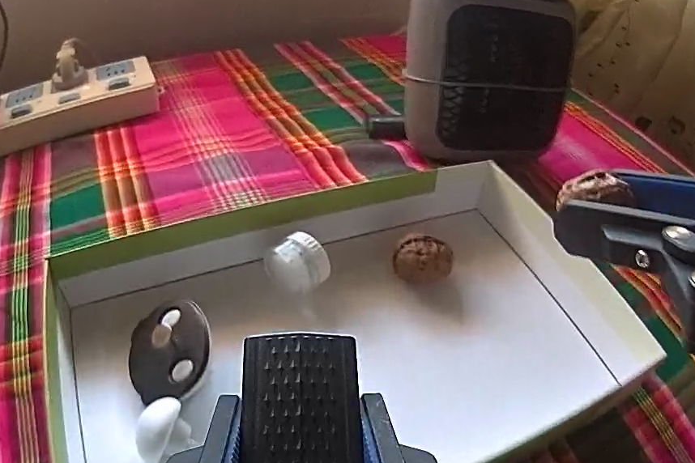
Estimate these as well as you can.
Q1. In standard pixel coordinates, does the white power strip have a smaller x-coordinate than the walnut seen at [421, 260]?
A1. yes

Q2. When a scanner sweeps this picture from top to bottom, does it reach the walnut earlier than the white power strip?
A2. no

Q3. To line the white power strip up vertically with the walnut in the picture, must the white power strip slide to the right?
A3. yes

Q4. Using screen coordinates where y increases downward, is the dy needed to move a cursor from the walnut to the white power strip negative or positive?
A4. negative

